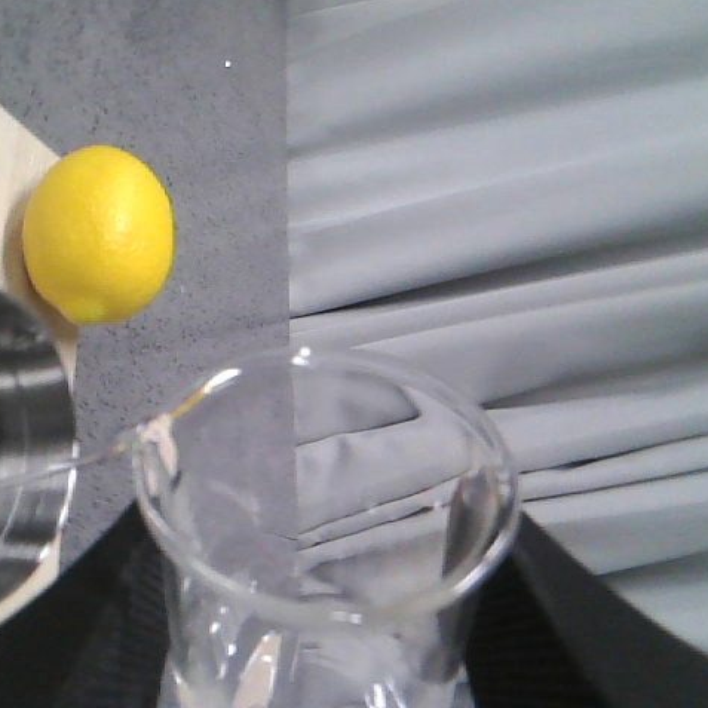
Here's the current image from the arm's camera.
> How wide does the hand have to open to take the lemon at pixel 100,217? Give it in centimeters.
about 6.3 centimeters
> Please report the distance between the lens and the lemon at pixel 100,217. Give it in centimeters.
about 30.9 centimeters
